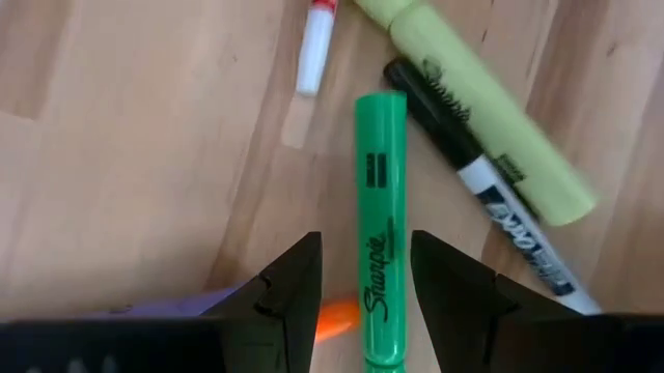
Please report the distance between the lens and the black-and-white marker located at (473,171).
around 4.7 inches

I'd like to know the vertical offset, gripper frame, from my fingers' line to the green marker located at (380,223).
0.2 inches up

Please say distance from gripper finger tip until the yellow-green marker located at (477,115).
around 2.3 inches

